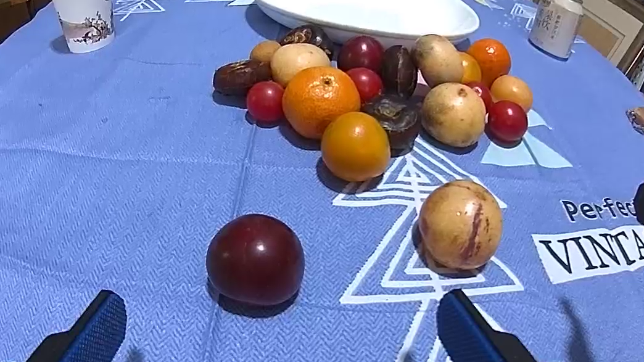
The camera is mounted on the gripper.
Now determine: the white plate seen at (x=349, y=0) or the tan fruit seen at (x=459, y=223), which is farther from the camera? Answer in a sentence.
Between the white plate seen at (x=349, y=0) and the tan fruit seen at (x=459, y=223), the one lying at greater depth is the white plate.
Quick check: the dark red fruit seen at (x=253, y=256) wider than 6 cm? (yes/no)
no
